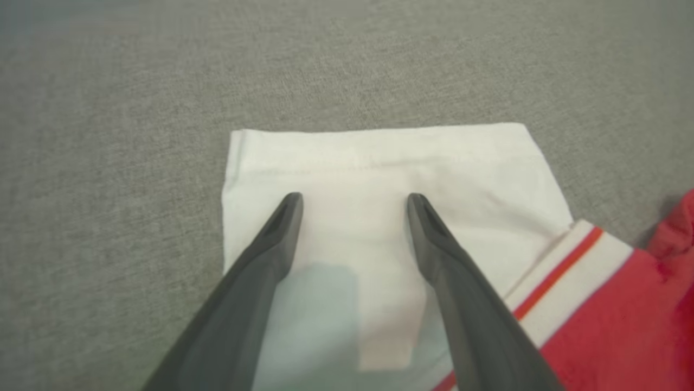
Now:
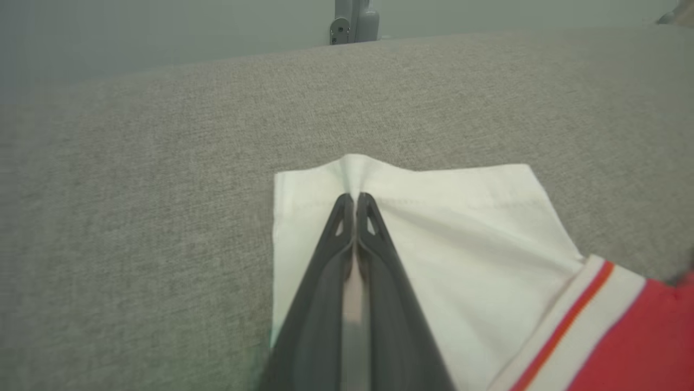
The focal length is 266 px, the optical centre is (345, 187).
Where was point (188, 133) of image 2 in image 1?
[120, 86]
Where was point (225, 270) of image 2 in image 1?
[165, 235]
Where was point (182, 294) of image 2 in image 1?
[119, 261]
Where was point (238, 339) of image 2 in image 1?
[180, 305]
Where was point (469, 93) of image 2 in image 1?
[442, 34]
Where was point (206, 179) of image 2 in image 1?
[141, 137]
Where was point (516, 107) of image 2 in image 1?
[493, 51]
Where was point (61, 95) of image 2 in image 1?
out of view
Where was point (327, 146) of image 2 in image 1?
[279, 96]
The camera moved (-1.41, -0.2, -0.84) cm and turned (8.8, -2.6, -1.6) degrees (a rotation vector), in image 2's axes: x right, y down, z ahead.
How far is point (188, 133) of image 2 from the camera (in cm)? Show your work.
In image 1: (120, 86)
Lens distortion: too large to triangulate
Depth ~ 13.2 cm
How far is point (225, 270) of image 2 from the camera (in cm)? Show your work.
In image 1: (165, 235)
Lens distortion: small
Without the rotation = (165, 235) rotated by (-8.8, 2.6, 1.6) degrees = (174, 272)
Parallax in x = 174 - 225 = -51 px
Pixels from centre = 174 - 345 = -171 px
Depth = (focal length * move right - pixels from centre * move ahead) / parallax = (266 * (-1.41) - (-171) * (-0.84)) / (-51) = (-375.06 - 143.64) / (-51) = -518.7 / (-51) = 10.2 cm
